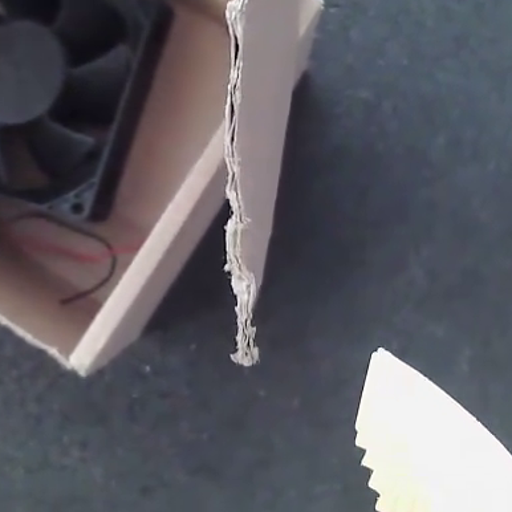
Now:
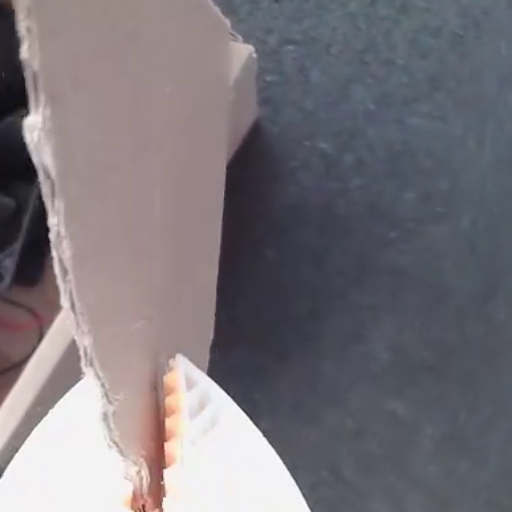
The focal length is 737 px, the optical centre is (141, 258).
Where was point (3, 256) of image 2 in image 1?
[83, 188]
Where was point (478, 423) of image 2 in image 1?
[507, 348]
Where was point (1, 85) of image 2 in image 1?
[80, 36]
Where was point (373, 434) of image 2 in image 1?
[414, 356]
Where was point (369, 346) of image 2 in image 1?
[409, 275]
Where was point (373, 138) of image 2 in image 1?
[408, 90]
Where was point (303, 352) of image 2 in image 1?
[351, 279]
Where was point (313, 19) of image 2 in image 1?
out of view
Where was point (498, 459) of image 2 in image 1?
out of view
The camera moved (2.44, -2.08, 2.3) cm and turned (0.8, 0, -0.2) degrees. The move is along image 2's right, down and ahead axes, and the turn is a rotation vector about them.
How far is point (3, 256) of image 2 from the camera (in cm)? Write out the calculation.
Match in image 1: (83, 188)
Lens distortion: small
Without the rotation = (83, 188) rotated by (-0.8, 0, 0.2) degrees = (83, 198)
Disparity in x = 83 - 3 = 80 px
Pixels from centre = 83 - 141 = -58 px
Depth = (focal length * move right - pixels from centre * move ahead) / disparity = (737 * 2.44 - (-58) * 2.3) / 80 = (1798.28 - (-133.4)) / 80 = 1931.68 / 80 = 24.1 cm
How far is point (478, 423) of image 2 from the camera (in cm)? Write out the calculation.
Match in image 1: (507, 348)
Lens distortion: too large to triangulate
Depth ~ 23.9 cm
